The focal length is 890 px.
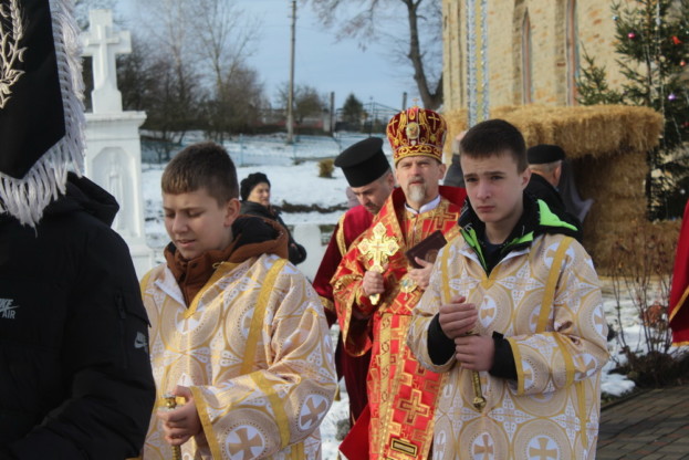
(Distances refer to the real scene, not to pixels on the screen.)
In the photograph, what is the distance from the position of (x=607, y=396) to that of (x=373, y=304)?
11.3 feet

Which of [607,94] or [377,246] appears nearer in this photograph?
[377,246]

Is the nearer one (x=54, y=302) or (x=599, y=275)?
(x=54, y=302)

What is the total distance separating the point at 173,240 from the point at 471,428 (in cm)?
115

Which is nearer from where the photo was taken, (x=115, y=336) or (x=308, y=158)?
(x=115, y=336)

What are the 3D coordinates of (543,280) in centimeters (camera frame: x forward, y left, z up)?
(293, -65, -17)

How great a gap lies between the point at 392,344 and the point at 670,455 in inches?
88.6

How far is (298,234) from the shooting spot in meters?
12.8

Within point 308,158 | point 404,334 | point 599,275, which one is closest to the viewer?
point 404,334

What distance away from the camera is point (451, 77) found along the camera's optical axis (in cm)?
3378

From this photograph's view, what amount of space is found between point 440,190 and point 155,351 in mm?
2119

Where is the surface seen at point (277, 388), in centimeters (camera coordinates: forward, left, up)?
(261, 20, -46)

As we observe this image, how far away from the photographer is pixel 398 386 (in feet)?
13.3

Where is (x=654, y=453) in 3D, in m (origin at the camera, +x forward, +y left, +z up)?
(5.45, -1.89, -1.37)

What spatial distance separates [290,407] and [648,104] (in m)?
12.0

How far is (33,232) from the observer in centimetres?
174

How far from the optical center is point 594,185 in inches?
551

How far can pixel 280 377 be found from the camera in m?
2.65

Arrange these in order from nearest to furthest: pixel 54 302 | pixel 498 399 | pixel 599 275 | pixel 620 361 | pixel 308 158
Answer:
pixel 54 302 → pixel 498 399 → pixel 620 361 → pixel 599 275 → pixel 308 158

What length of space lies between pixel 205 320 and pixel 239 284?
0.15 metres

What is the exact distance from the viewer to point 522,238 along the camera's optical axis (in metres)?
3.00

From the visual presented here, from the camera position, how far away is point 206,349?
2.75 metres

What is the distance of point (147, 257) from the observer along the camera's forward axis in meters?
9.70
